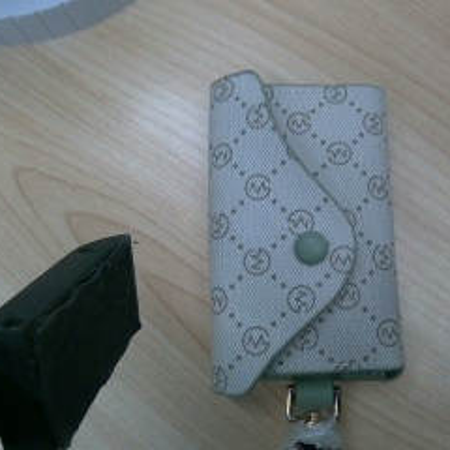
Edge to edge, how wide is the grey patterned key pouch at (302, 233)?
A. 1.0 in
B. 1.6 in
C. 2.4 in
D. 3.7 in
C.
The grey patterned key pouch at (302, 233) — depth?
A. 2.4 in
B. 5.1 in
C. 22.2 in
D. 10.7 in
B.
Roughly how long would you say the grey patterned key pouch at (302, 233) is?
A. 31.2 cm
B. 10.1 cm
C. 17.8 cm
B.
